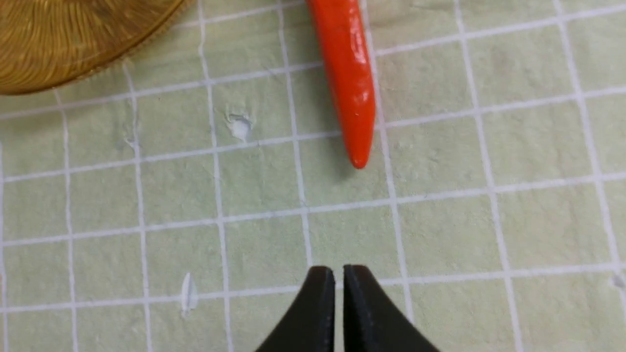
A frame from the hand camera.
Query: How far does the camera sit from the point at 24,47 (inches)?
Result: 10.8 inches
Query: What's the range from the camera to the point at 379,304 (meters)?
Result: 0.092 meters
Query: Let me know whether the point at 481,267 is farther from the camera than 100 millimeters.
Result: yes
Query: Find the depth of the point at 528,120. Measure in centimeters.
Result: 22.1 centimeters
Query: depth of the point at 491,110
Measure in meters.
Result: 0.225 meters
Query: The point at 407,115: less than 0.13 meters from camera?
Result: no
